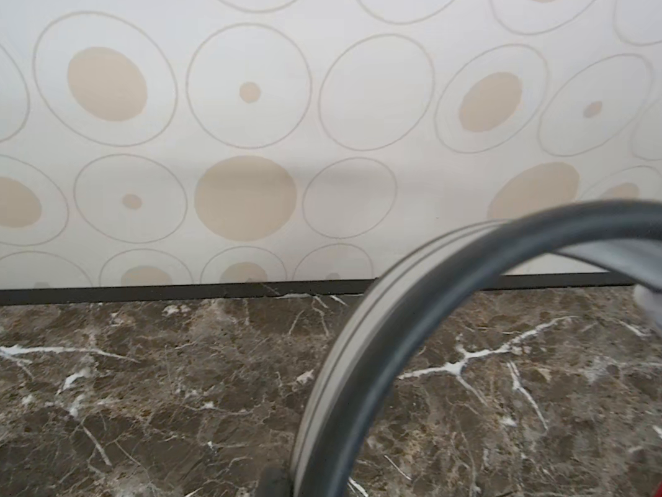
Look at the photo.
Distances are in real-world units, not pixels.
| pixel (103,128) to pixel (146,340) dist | 19.3 centimeters. |
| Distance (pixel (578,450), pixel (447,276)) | 44.6 centimeters. |
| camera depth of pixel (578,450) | 42.0 centimeters. |
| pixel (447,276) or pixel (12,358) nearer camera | Pixel (447,276). |
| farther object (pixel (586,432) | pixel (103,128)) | Pixel (586,432). |
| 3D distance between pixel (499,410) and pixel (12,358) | 47.6 centimeters. |
